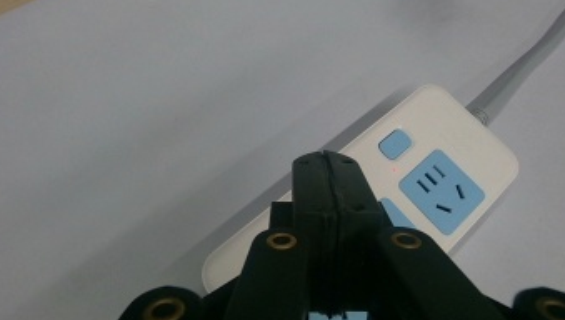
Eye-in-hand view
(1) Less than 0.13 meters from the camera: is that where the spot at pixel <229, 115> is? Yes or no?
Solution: no
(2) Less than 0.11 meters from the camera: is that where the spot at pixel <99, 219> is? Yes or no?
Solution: no
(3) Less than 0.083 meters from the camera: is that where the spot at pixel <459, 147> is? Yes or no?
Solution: no
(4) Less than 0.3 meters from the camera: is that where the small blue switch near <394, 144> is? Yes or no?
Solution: yes
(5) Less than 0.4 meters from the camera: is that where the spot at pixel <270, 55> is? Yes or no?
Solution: yes
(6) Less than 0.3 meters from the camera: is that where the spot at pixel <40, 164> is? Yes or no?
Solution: yes
